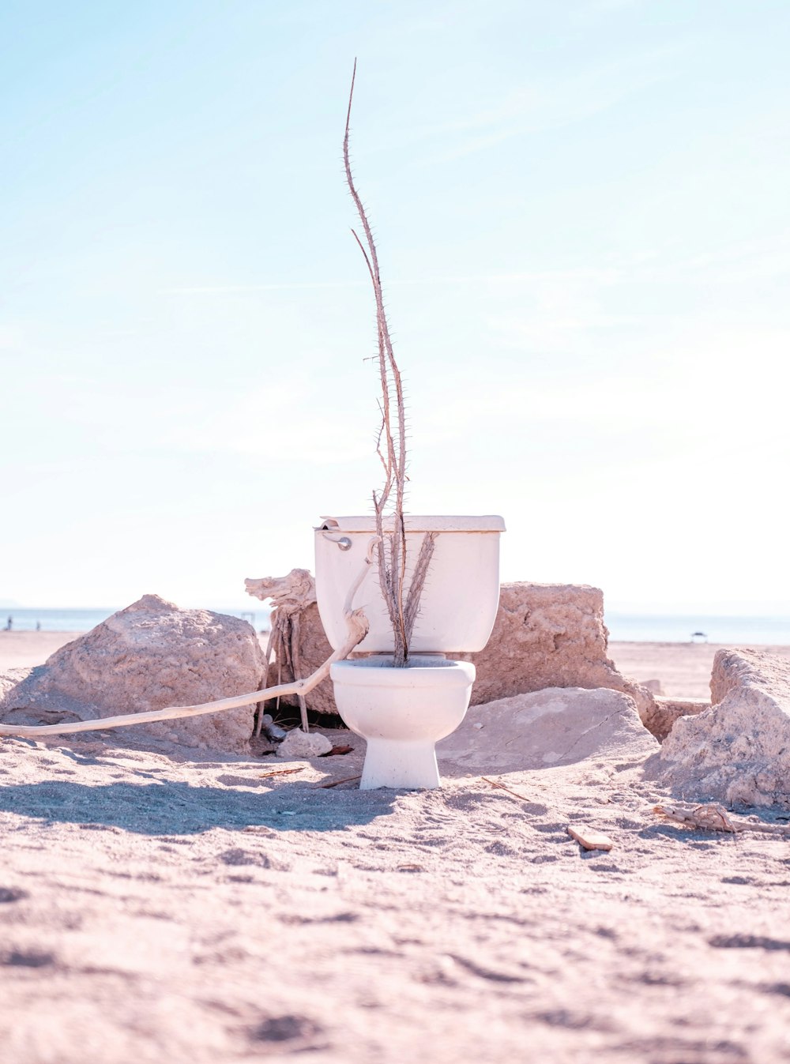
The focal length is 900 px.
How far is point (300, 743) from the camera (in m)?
4.746
